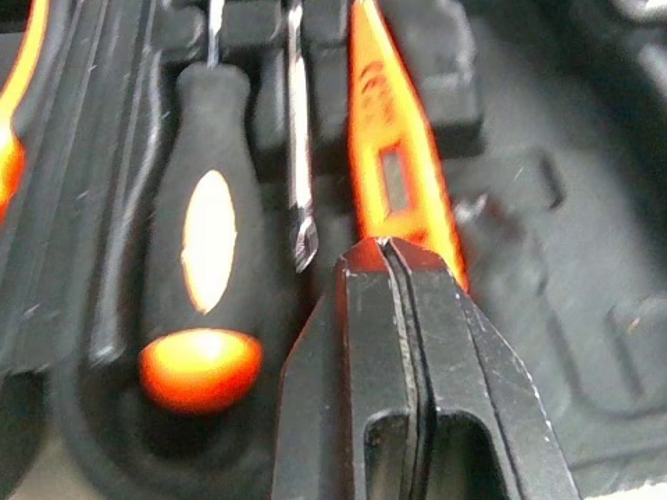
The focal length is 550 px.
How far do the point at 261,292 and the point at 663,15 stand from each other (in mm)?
107

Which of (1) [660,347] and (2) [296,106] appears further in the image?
(2) [296,106]

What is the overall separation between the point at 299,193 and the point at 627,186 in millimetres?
69

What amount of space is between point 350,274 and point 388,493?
1.15 inches

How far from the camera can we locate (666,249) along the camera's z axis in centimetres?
10.7

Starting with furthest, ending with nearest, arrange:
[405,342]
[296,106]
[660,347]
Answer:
[296,106], [660,347], [405,342]

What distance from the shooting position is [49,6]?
0.145 metres

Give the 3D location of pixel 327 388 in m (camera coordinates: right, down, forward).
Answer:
(-0.001, 0.016, 0.064)

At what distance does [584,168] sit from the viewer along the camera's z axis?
11.8 centimetres

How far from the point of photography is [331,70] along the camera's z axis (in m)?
0.131

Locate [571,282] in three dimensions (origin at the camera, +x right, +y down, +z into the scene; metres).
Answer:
(0.047, 0.006, 0.108)

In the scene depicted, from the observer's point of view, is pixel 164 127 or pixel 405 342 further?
pixel 164 127

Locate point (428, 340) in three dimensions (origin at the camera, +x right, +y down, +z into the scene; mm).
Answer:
(11, 11, 66)

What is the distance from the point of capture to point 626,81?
0.394 feet

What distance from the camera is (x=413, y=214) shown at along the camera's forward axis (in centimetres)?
10.5

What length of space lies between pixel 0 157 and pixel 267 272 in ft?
0.216

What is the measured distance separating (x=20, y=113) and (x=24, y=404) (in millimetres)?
68

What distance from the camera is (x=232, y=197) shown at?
0.365 ft

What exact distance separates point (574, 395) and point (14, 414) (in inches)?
3.90

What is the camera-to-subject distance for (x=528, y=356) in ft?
0.334

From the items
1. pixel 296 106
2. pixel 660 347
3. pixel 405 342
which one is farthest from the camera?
pixel 296 106

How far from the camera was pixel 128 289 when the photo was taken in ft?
0.345
